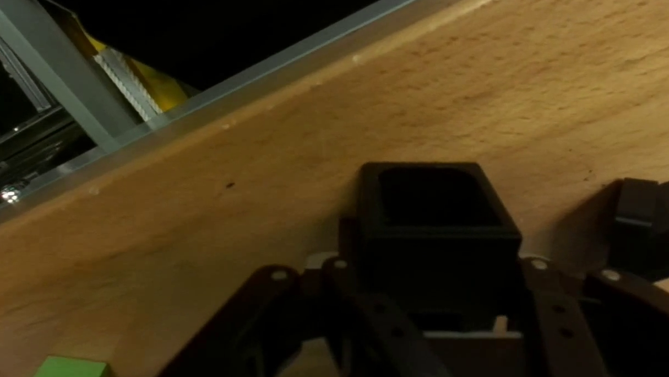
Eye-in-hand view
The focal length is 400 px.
How far is the spot at pixel (467, 49) from me, looking through this camera in mm? Roughly is fine.
Answer: 126
How far is the black hollow block at pixel (437, 263) from me, looking through this camera in mm? Roughly is fine.
Answer: 123
How far is the spot at pixel (32, 38) from me, looking through this camera in mm? Roughly is fine.
Answer: 228
How far is the spot at pixel (377, 324) from me, looking through this camera in mm? Roughly is fine.
Answer: 90
How far is the spot at pixel (626, 149) from me, looking through this camera in mm? Roughly is fine.
Answer: 143
How far is the spot at pixel (160, 244) from me, looking through this camera in mm? Roughly is fine.
Answer: 176
Find the distance between the spot at pixel (209, 201) and the camera. [mm] Roughly is fine.
Answer: 162
Tell me how far into the scene the spot at pixel (389, 144) sits, measured from the camera. [mm] Roughly is fine.
Answer: 146
